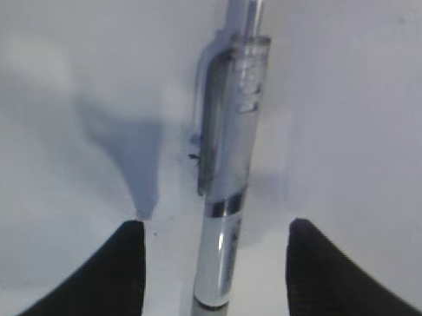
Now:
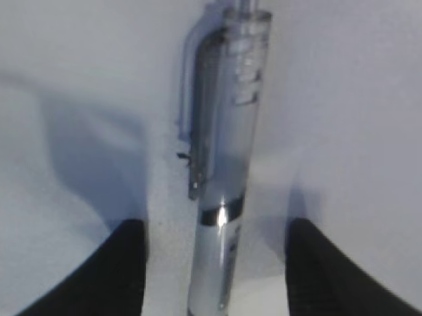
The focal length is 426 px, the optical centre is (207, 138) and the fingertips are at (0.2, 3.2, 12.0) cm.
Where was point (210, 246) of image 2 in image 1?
[214, 237]
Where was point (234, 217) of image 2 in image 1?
[236, 210]
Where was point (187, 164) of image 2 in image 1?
[197, 164]
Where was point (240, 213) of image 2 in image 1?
[241, 207]
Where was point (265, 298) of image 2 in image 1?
[266, 294]
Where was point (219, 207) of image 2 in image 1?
[223, 201]
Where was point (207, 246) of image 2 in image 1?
[212, 236]
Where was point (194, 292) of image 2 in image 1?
[199, 278]
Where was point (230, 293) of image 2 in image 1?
[232, 279]
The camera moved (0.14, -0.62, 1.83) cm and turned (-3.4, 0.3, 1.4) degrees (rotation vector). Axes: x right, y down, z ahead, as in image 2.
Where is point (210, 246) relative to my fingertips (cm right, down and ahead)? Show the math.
Match in image 1: (214, 237)
Lens distortion: small
Corrected for the turn = (214, 237) rotated by (3.4, -0.3, -1.4) degrees = (214, 211)
Shift in y = 211 − 246 = -35 px
Pixels from centre = 211 − 138 = 73 px
Depth = (focal length × move down − pixels from centre × move ahead) / shift = (426 × (-0.62) − 73 × 1.83) / (-35) = (-264.12 − 133.59) / (-35) = -397.71 / (-35) = 11.4 cm
Right of the camera = (x − centre x) × depth / focal length = (210 − 207) × 11.4 / 426 = 0.1 cm
Down from the camera = (y − centre y) × depth / focal length = (246 − 138) × 11.4 / 426 = 2.9 cm
From the fingertips = (right, down, depth) − fingertips = (0.1, 2.9, 11.4) − (0.2, 3.2, 12.0) = (-0.1, -0.3, -0.6) cm
Would closing now pinch that exact spot? yes
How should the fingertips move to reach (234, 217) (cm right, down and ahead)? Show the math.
Match in image 1: (236, 210)
Lens distortion: small
Corrected for the turn = (236, 210) rotated by (3.4, -0.3, -1.4) degrees = (235, 184)
Shift in y = 184 − 217 = -33 px
Pixels from centre = 184 − 138 = 46 px
Depth = (focal length × move down − pixels from centre × move ahead) / shift = (426 × (-0.62) − 46 × 1.83) / (-33) = (-264.12 − 84.18) / (-33) = -348.3 / (-33) = 10.6 cm
Right of the camera = (x − centre x) × depth / focal length = (234 − 207) × 10.6 / 426 = 0.7 cm
Down from the camera = (y − centre y) × depth / focal length = (217 − 138) × 10.6 / 426 = 2.0 cm
From the fingertips = (right, down, depth) − fingertips = (0.7, 2.0, 10.6) − (0.2, 3.2, 12.0) = (0.5, -1.2, -1.4) cm
Would closing now pinch that exact spot? maybe
